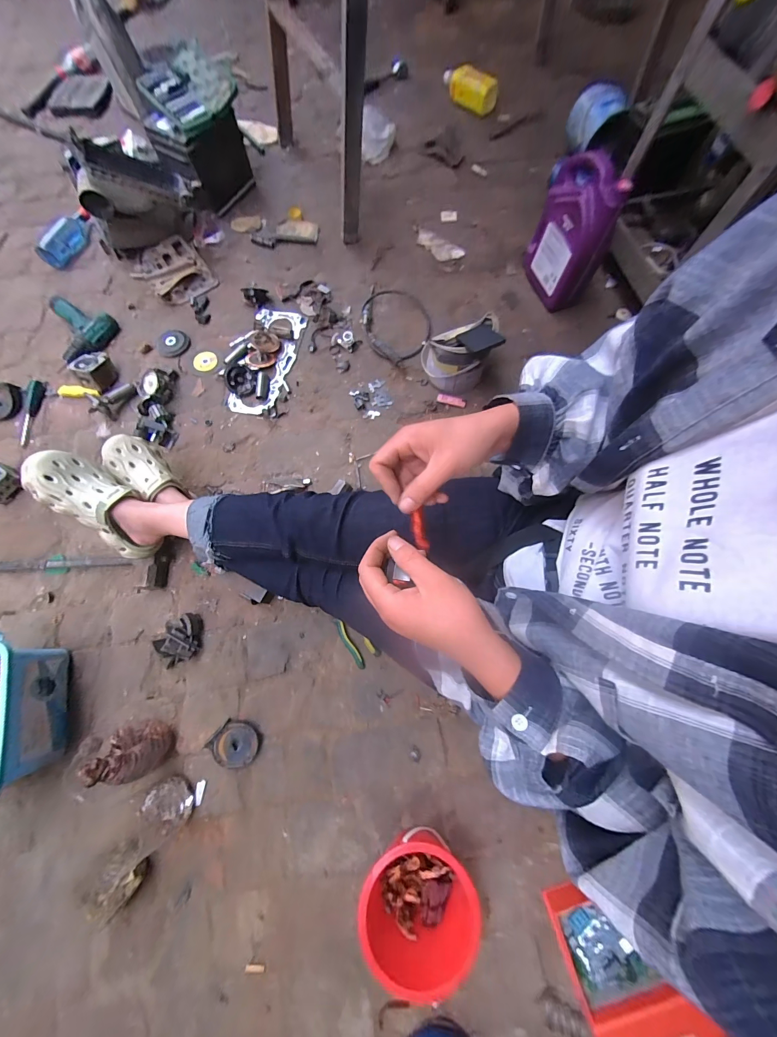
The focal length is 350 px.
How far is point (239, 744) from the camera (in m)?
0.69
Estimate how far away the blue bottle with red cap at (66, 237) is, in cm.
97.1
